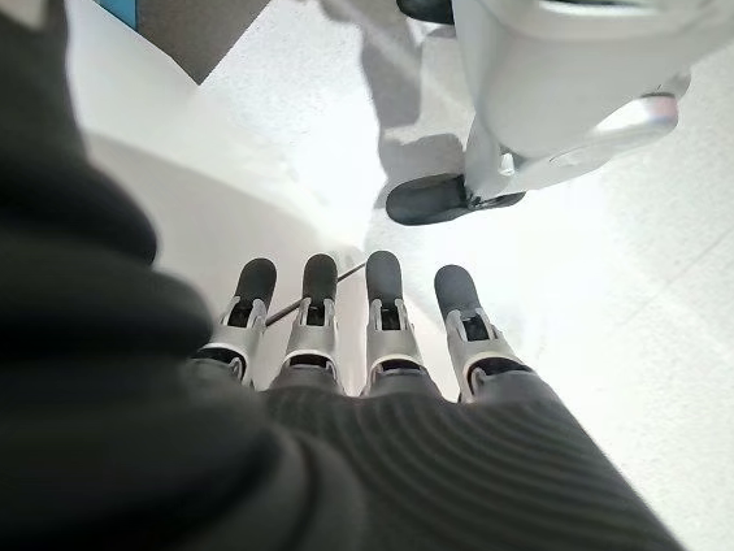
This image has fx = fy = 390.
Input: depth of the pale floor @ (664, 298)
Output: Roughly 533mm from the viewpoint.
